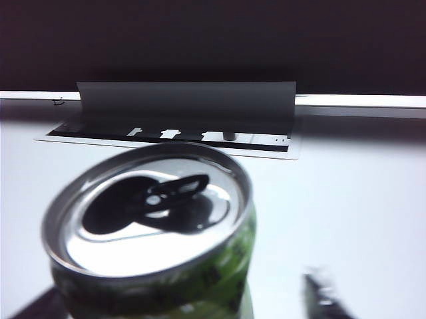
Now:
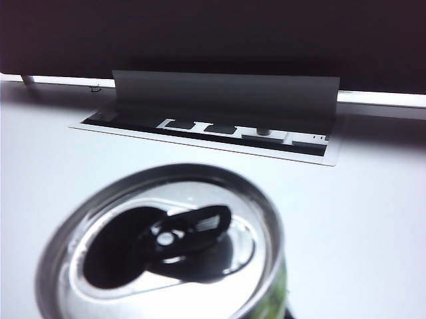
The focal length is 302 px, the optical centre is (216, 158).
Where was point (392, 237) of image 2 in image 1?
[350, 215]
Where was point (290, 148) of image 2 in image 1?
[255, 146]
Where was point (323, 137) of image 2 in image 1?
[285, 137]
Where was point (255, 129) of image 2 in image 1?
[221, 134]
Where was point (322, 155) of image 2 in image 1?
[285, 151]
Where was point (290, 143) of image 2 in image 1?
[255, 143]
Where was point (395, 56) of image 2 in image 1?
[342, 61]
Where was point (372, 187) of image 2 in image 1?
[330, 175]
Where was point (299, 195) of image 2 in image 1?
[267, 187]
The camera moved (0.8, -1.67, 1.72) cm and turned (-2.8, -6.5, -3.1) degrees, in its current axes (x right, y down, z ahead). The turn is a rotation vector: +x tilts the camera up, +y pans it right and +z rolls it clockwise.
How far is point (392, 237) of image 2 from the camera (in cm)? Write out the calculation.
Match in image 1: (350, 215)
Lens distortion: small
Corrected for the turn = (350, 215) rotated by (2.8, 6.5, 3.1) degrees = (389, 211)
Disparity in y = 211 - 237 = -26 px
Pixels from centre = 211 - 158 = 53 px
Depth = (focal length * move down - pixels from centre * move ahead) / disparity = (302 * (-1.67) - 53 * 1.72) / (-26) = (-504.34 - 91.16) / (-26) = -595.5 / (-26) = 22.9 cm
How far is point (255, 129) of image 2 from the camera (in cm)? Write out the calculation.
Match in image 1: (221, 134)
Lens distortion: small
Corrected for the turn = (221, 134) rotated by (2.8, 6.5, 3.1) degrees = (257, 120)
Disparity in y = 120 - 129 = -9 px, too small to triangulate
Depth by eye: about 39.3 cm
